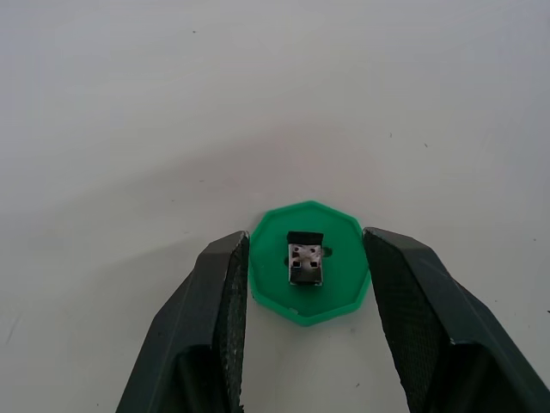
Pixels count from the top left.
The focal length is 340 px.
Does the tiny dark receiver at <304, 258> sit beyond the 2.5 inches mark from the camera? True or false?

true

Does pixel <216, 274> sit beyond the 1 inch mark from the camera? True or false?

true

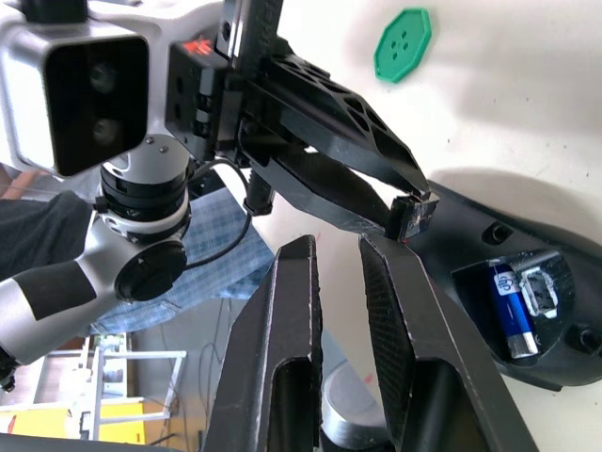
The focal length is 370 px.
Does the blue battery at <503, 301> sit beyond the 4 inches mark from the camera? True or false?

true

Does pixel <573, 184> sit beyond the 3.1 inches mark from the camera? True or false?

true

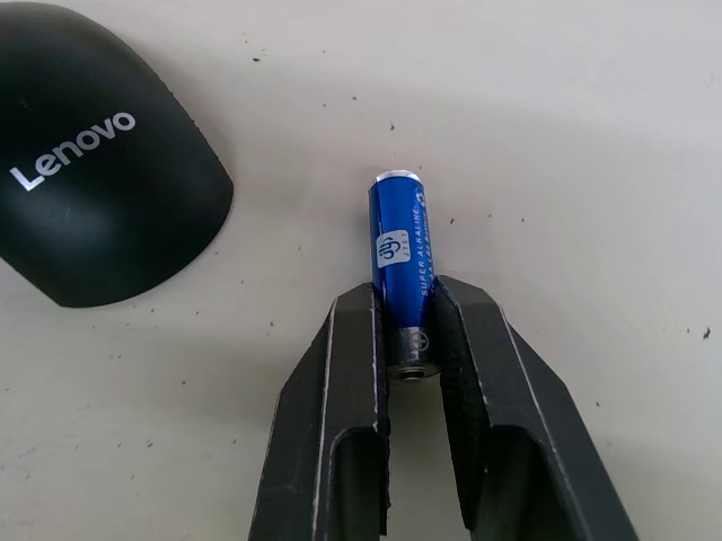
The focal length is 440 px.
Does the Lenovo mouse cover at <90, 152> sit beyond the 5.5 inches mark from the camera? True or false?

false

Does pixel <402, 195> sit beyond the 3 inches mark from the camera? True or false?

true

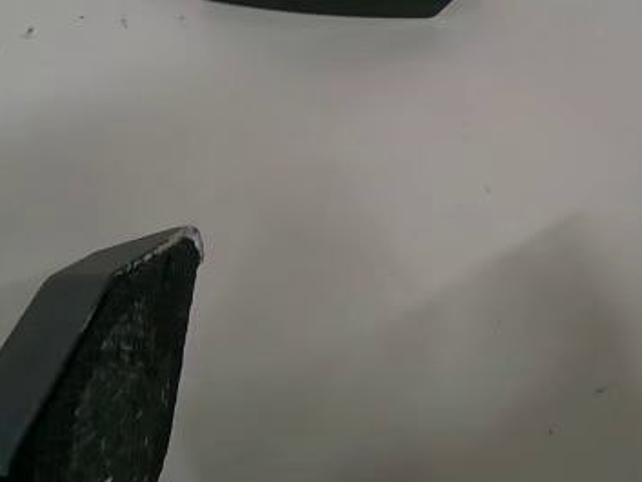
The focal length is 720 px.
Does pixel <193, 337> sit beyond the 2 inches mark from the camera? True or false?

true

Does pixel <102, 406> sit beyond the 4 inches mark from the camera? True or false?

false

